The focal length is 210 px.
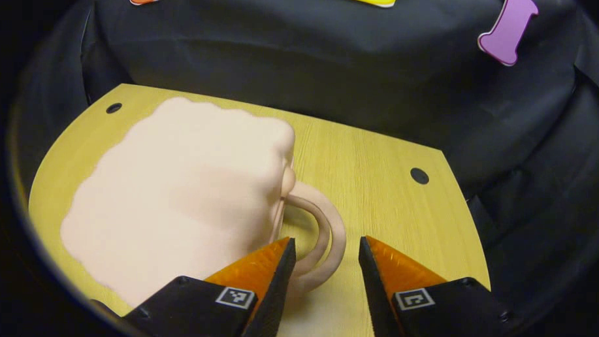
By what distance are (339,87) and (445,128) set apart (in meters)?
0.38

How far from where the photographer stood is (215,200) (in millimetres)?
136

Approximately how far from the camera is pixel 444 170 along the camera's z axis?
0.49 meters

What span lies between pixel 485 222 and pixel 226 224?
2.954ft

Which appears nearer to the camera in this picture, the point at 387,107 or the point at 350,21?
the point at 350,21

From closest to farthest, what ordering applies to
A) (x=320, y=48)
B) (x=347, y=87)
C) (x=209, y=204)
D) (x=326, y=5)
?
(x=209, y=204) → (x=326, y=5) → (x=320, y=48) → (x=347, y=87)

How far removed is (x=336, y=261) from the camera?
179 mm

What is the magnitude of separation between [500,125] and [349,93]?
0.58 meters

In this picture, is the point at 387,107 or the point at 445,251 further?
the point at 387,107

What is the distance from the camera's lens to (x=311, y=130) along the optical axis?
0.51m

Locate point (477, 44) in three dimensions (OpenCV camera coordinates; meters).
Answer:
(0.448, -0.368, 0.287)

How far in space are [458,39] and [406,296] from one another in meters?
0.60

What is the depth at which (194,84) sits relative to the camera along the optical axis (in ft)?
1.76

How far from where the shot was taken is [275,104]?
1.859 ft

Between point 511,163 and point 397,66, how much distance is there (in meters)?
0.63

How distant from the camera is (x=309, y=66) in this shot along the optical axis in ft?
1.50

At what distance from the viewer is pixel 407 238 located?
0.34 meters

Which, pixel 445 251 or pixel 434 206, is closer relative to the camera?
pixel 445 251

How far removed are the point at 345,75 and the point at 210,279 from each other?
0.52 metres

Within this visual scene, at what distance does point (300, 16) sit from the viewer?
347mm

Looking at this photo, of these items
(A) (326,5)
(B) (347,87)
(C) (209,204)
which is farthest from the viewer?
(B) (347,87)

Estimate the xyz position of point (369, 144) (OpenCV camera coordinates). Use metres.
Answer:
(0.179, -0.069, 0.507)

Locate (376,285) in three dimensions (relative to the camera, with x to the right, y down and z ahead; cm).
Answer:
(3.8, 7.3, 9.0)
